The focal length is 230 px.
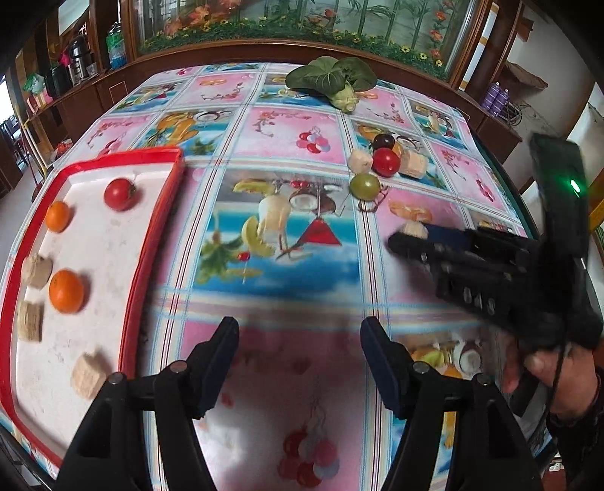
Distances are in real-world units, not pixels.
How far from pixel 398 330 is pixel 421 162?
0.186m

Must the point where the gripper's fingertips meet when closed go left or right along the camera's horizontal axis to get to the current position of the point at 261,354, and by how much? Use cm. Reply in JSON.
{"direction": "left", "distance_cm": 2.3}

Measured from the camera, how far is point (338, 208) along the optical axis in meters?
0.201

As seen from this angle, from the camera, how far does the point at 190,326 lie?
0.139 m

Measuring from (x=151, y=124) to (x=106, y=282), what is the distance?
253mm

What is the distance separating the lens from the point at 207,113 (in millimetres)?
264

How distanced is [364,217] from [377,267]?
5.0 centimetres

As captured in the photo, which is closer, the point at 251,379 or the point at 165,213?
the point at 251,379

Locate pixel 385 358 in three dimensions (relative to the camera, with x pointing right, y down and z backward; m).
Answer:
(0.034, 0.039, -0.081)

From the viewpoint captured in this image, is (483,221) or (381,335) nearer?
(381,335)

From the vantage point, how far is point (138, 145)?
222mm

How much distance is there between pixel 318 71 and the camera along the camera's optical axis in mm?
276

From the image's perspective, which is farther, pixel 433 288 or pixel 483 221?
pixel 483 221

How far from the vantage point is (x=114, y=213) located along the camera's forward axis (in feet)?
0.553

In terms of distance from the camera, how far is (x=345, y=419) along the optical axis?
0.122 metres

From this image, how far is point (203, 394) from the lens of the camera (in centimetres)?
6.5

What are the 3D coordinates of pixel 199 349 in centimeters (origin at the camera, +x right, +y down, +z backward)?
(-4.1, 3.6, -8.3)

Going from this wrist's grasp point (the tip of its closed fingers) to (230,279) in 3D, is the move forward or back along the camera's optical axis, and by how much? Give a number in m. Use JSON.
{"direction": "forward", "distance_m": 0.028}

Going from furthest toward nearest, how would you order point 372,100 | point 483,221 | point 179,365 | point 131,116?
point 372,100
point 131,116
point 483,221
point 179,365

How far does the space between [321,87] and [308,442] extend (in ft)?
1.363

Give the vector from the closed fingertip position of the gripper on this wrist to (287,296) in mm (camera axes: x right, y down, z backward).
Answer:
(-7, -10, -28)

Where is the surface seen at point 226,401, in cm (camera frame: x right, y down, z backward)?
(-4.5, 8.7, -11.9)

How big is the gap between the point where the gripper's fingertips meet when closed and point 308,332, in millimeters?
23

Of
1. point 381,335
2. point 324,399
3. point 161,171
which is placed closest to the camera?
point 381,335

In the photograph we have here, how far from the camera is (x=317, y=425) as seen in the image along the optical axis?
11.9 centimetres

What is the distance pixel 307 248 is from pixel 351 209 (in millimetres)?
60

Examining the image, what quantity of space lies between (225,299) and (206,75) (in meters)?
0.459
